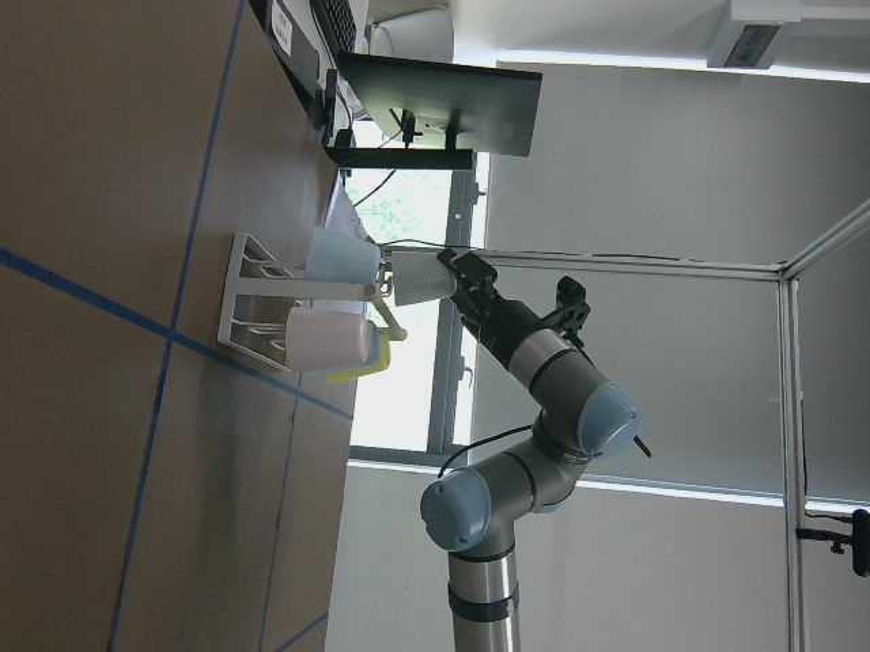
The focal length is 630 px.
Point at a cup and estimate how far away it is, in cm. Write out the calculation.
Location: (422, 279)
Edges: (394, 279), (450, 273)
Size in pixels = √((450 − 394)² + (279 − 273)²) = 56 px
True size ≈ 7.1 cm
Depth = focal length × true size / size in pixels = 630 × 7.1 / 56 = 79.9 cm
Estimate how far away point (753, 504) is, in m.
2.284
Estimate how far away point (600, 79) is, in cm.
276.3
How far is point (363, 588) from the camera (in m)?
2.331
